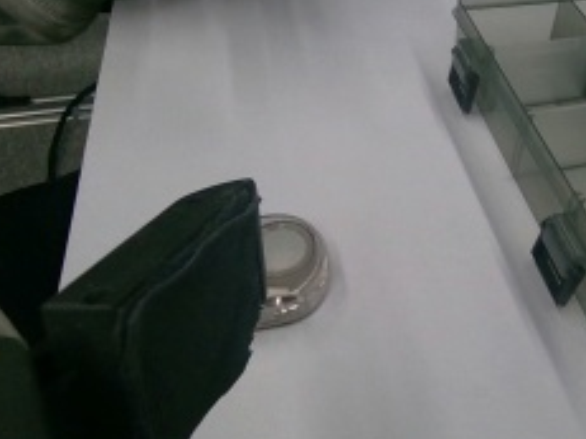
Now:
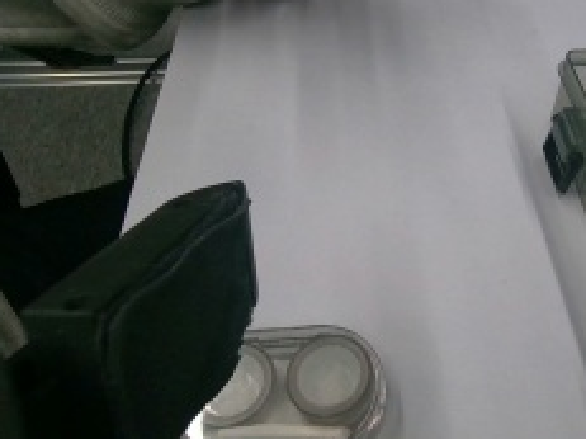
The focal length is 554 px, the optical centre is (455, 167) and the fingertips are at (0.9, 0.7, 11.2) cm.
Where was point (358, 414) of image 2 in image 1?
[305, 274]
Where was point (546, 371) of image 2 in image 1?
[462, 240]
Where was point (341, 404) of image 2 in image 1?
[290, 268]
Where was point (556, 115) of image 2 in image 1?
[454, 48]
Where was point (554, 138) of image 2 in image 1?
[455, 68]
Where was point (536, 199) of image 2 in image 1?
[446, 120]
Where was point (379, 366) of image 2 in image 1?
[321, 242]
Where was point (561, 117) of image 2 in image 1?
[458, 49]
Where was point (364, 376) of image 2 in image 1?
[308, 249]
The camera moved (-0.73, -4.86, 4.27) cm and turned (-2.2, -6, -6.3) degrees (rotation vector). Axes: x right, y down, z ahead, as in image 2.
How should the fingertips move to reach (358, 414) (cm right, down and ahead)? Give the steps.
Same point in image 1: (305, 274)
Lens distortion: small
Without the rotation = (305, 274) rotated by (2.2, 6, 6.3) degrees = (357, 236)
Parallax in y = 236 - 414 = -178 px
Pixels from centre = 236 - 167 = 69 px
Depth = (focal length * move down - pixels from centre * move ahead) / parallax = (554 * (-4.86) - 69 * 4.27) / (-178) = (-2692.44 - 294.63) / (-178) = -2987.07 / (-178) = 16.8 cm
Right of the camera = (x - centre x) * depth / focal length = (358 - 455) * 16.8 / 554 = -2.9 cm
Down from the camera = (y - centre y) * depth / focal length = (414 - 167) * 16.8 / 554 = 7.5 cm
Offset = (right, down, depth) - fingertips = (-2.9, 7.5, 16.8) - (0.9, 0.7, 11.2) = (-3.8, 6.8, 5.6) cm
If I closed now, would that point be between the fingertips? no
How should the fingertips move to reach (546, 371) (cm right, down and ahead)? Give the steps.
Same point in image 1: (462, 240)
Lens distortion: small
Without the rotation = (462, 240) rotated by (2.2, 6, 6.3) degrees = (513, 222)
Parallax in y = 222 - 371 = -149 px
Pixels from centre = 222 - 167 = 55 px
Depth = (focal length * move down - pixels from centre * move ahead) / parallax = (554 * (-4.86) - 55 * 4.27) / (-149) = (-2692.44 - 234.85) / (-149) = -2927.29 / (-149) = 19.6 cm
Right of the camera = (x - centre x) * depth / focal length = (546 - 455) * 19.6 / 554 = 3.2 cm
Down from the camera = (y - centre y) * depth / focal length = (371 - 167) * 19.6 / 554 = 7.2 cm
Offset = (right, down, depth) - fingertips = (3.2, 7.2, 19.6) - (0.9, 0.7, 11.2) = (2.3, 6.5, 8.4) cm
If I closed now, would that point be between the fingertips? no
